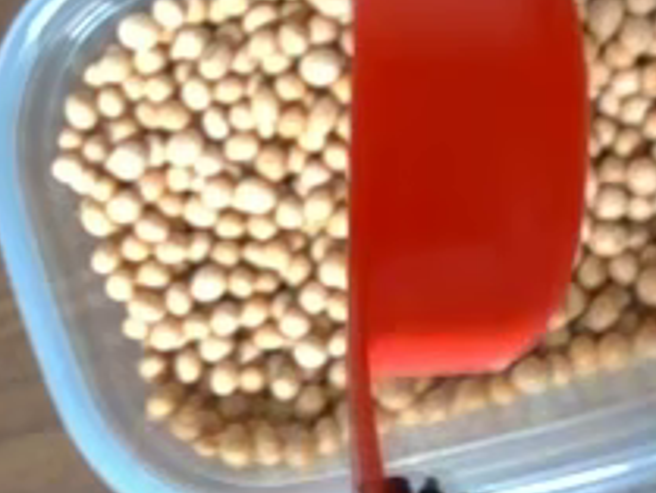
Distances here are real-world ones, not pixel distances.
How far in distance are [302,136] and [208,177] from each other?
21 millimetres

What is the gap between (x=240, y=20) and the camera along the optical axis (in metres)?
0.20

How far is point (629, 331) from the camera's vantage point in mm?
187

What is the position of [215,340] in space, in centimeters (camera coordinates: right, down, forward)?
(-2.3, 1.9, 20.4)

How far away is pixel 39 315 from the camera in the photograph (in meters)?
0.19

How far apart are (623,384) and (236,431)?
0.240 feet

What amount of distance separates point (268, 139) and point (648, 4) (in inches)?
2.92

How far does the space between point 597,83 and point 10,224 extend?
113mm

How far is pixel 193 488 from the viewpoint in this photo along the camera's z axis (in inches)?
7.52

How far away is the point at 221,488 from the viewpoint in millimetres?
191

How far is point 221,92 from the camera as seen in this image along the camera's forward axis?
0.648 ft

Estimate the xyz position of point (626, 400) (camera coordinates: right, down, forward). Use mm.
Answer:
(51, 27, 178)

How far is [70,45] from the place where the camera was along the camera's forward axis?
194 millimetres

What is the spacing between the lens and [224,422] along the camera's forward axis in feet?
0.66

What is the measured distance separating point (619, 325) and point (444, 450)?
0.129ft

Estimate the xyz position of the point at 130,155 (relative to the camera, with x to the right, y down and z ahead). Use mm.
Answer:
(-39, -18, 197)

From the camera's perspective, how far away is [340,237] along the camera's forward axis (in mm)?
200
